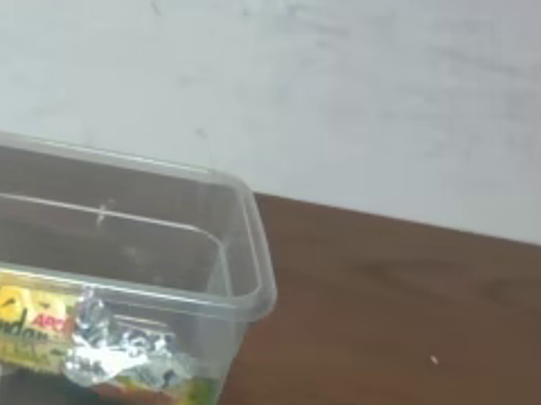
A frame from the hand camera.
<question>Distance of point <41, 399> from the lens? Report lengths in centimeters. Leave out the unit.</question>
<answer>29.3</answer>
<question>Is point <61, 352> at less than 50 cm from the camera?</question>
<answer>Yes.</answer>
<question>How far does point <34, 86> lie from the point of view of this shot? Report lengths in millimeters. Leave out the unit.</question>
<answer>579</answer>
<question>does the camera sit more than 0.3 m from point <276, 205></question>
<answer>Yes.</answer>
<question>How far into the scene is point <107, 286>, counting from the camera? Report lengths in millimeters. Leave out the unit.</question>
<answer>267</answer>
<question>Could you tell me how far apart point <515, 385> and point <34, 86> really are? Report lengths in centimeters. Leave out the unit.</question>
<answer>41.0</answer>
